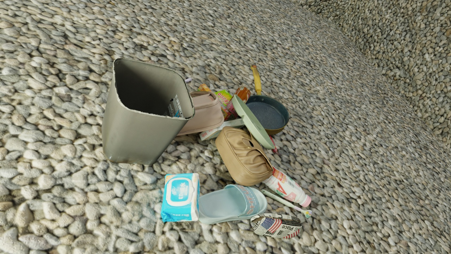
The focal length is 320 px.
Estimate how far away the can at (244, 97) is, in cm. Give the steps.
Edge pixels: (246, 87), (226, 120)
Real size across the view ≈ 14.6 cm
Size in the image = √((246 − 226)² + (120 − 87)²) = 39 px
Depth = focal length × real size / size in the image = 320 × 14.6 / 39 = 119.8 cm
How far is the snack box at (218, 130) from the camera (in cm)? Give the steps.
Edge pixels: (200, 137), (243, 120)
Real size across the view ≈ 15.8 cm
Size in the image = √((243 − 200)² + (137 − 120)²) = 46 px
Depth = focal length × real size / size in the image = 320 × 15.8 / 46 = 109.9 cm
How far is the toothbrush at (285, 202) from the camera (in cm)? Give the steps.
Edge pixels: (260, 191), (312, 214)
Real size across the view ≈ 18.3 cm
Size in the image = √((312 − 260)² + (214 − 191)²) = 57 px
Depth = focal length × real size / size in the image = 320 × 18.3 / 57 = 102.7 cm
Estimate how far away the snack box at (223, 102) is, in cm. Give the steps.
Edge pixels: (201, 84), (233, 118)
Real size across the view ≈ 16.9 cm
Size in the image = √((233 − 201)² + (118 − 84)²) = 47 px
Depth = focal length × real size / size in the image = 320 × 16.9 / 47 = 115.1 cm
